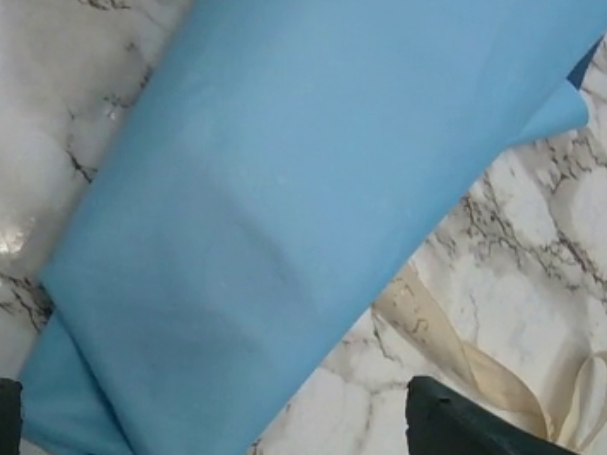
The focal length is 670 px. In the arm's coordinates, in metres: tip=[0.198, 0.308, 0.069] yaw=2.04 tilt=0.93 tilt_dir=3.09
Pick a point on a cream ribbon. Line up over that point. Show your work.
Cream ribbon: pixel (406, 305)
Going straight down, the gripper lands at: (162, 376)
Offset right in the picture ≈ 0.119 m
Offset up in the picture ≈ 0.007 m
Picture right, in the arm's axes = (cos(yaw), sin(yaw)) = (cos(2.04), sin(2.04)) = (-0.452, 0.892)
Picture up, in the arm's axes = (-sin(yaw), cos(yaw)) = (-0.892, -0.452)
Move = offset right * picture right + offset up * picture up = 0.119 * (-0.452, 0.892) + 0.007 * (-0.892, -0.452) = (-0.060, 0.103) m
New position = tip + move = (0.198, 0.308) + (-0.060, 0.103) = (0.138, 0.411) m
Length of the move = sqrt((-0.060)^2 + 0.103^2) = 0.119 m
Lined up before moving (within 0.02 m)? 0.119 >= 0.02, so no
